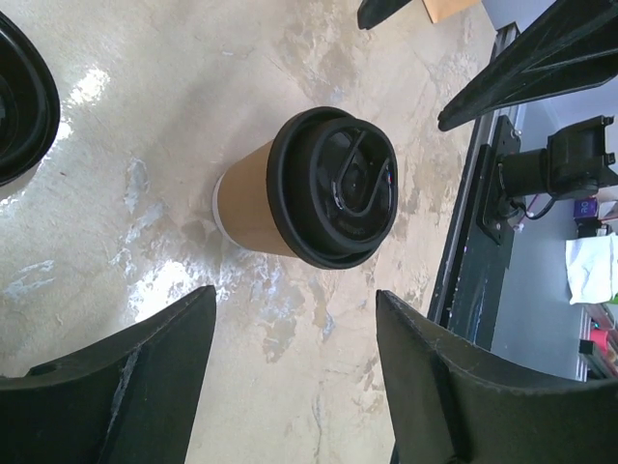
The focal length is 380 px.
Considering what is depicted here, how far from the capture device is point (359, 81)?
1.206 feet

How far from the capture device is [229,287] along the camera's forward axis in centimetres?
26.1

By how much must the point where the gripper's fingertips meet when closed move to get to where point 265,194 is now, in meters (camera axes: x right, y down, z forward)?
(-0.017, -0.044, 0.039)

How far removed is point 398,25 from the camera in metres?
0.418

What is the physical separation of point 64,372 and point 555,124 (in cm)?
91.8

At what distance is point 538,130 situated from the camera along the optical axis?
0.695m

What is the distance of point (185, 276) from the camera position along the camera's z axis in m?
0.241

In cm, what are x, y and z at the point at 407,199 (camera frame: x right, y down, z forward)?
(10.0, -3.9, 41.0)

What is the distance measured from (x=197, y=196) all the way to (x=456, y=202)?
353 mm

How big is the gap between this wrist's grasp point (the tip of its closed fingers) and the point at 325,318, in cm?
17.9

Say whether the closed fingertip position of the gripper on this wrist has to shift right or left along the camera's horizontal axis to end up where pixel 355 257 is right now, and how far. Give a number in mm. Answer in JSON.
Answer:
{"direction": "right", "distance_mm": 30}

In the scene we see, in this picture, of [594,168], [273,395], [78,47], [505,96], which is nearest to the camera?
[505,96]

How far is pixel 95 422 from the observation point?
0.066 metres

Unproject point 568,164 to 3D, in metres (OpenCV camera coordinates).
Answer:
(0.315, -0.087, 0.464)

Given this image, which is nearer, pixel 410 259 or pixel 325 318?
pixel 325 318

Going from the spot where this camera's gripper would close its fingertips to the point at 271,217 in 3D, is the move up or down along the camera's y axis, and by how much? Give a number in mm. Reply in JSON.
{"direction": "up", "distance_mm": 33}

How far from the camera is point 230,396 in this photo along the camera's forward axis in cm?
25.7

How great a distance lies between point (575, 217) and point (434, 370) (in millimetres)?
913

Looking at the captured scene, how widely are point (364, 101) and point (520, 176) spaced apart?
28.2cm

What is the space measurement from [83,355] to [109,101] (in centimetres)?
18.2

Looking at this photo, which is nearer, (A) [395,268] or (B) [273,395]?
(B) [273,395]

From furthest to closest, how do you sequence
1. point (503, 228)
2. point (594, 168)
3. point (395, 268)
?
point (503, 228), point (594, 168), point (395, 268)

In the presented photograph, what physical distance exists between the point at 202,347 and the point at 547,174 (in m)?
0.515

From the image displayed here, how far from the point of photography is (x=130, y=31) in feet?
0.741

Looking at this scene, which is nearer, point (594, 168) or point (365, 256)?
point (365, 256)

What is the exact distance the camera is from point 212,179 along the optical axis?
257 millimetres

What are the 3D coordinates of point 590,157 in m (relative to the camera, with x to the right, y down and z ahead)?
(0.328, -0.093, 0.443)
